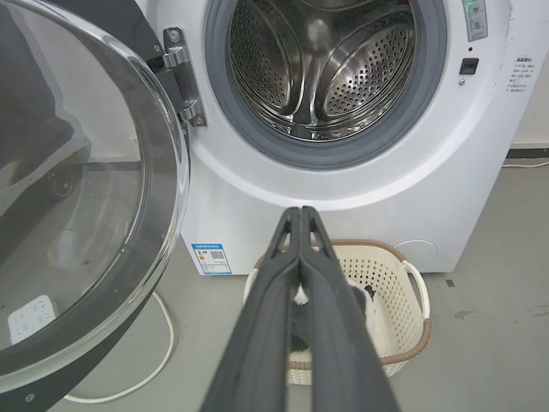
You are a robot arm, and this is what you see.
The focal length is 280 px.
Measured from the camera, the point at (122, 285) is 320 millimeters away.
The distance between the lens and the point at (524, 232) is 698 millimeters.
From where the picture was taken, the point at (507, 150) is about 402 millimeters away.
With the point at (126, 302) set to zero depth, the point at (488, 221) sits at 459 millimeters.
The distance from the camera to the point at (484, 286) is 602 millimeters.
The point at (76, 395) sits 569 millimeters from the camera.
